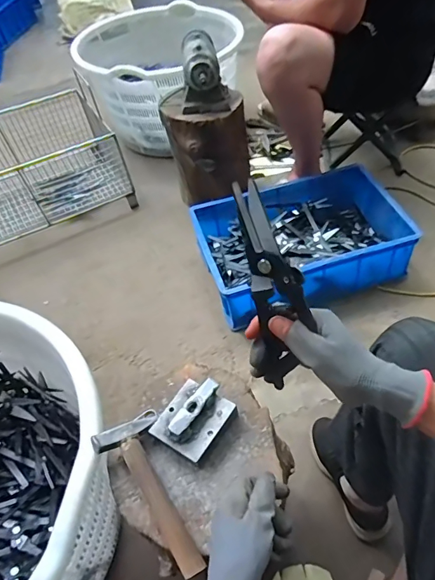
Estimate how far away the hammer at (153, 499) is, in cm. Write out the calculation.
Opposite edges: (122, 424), (193, 577)
Physical span across the line of sight ≈ 21.5 cm
Apparent span = √((193 − 122)² + (577 − 424)²) = 169 px
Focal length ≈ 420 px
Depth = focal length × physical span / apparent span = 420 × 21.5 / 169 = 53.4 cm
